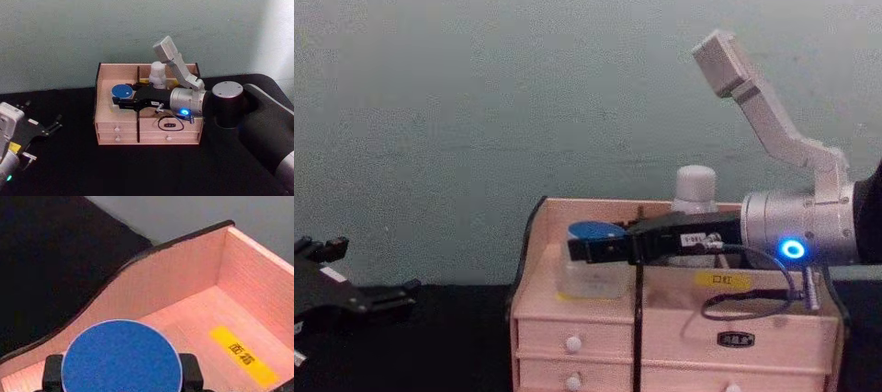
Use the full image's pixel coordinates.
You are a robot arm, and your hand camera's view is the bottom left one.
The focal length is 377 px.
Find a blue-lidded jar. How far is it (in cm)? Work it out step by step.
Location: (121, 374)
Endpoints: (61, 374), (181, 374)
Apparent size = 181 - 61 = 120 px
Real size ≈ 4.6 cm
Distance = focal length · real size / apparent size = 377 · 4.6 / 120 = 14.5 cm
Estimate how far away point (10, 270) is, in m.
0.450
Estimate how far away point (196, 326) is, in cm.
26.1
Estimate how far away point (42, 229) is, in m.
0.517
